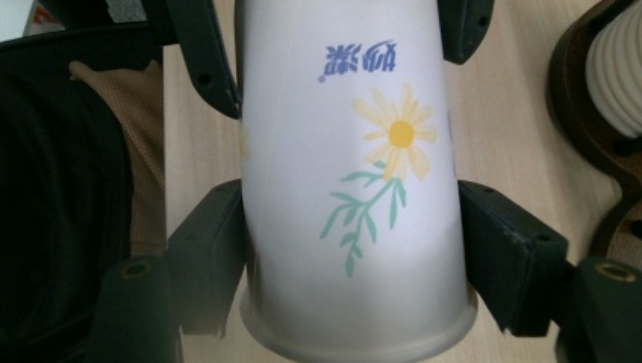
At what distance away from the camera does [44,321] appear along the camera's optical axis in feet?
0.680

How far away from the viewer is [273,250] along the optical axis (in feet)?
0.213

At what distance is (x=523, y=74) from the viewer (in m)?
0.171

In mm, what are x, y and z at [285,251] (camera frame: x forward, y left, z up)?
(63, 7, -14)

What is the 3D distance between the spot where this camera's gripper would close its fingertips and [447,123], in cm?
5.0

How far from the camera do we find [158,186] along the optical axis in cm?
24.7

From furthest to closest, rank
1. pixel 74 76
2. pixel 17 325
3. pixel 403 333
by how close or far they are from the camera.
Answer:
pixel 74 76
pixel 17 325
pixel 403 333

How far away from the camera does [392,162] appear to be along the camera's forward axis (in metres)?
0.061

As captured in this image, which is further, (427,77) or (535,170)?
(535,170)

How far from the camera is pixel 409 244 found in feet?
0.200

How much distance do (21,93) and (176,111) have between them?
0.520 ft

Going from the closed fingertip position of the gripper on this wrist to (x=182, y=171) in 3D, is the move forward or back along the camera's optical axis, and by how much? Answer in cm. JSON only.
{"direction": "forward", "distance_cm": 4.9}

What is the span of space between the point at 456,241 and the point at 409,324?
20 millimetres

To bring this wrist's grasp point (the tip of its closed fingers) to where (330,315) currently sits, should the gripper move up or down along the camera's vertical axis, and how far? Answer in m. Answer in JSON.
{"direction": "down", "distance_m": 0.018}

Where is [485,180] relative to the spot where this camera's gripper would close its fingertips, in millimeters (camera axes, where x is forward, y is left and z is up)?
(49, -72, 7)

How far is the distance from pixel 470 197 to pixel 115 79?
0.286 metres

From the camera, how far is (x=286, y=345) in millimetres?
64

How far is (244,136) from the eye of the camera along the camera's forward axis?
7.0 centimetres

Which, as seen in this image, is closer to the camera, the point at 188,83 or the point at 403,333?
the point at 403,333

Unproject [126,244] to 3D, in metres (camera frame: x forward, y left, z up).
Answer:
(0.234, 0.138, -0.045)

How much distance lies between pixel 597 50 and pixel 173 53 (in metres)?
0.208

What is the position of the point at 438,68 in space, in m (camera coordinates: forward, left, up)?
(0.069, -0.025, 0.024)

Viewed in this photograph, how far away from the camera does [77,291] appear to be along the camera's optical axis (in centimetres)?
21.8

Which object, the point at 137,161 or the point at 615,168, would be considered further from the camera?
the point at 137,161

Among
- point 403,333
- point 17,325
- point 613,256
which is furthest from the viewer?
point 17,325

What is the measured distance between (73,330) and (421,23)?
0.261m

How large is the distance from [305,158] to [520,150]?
146 mm
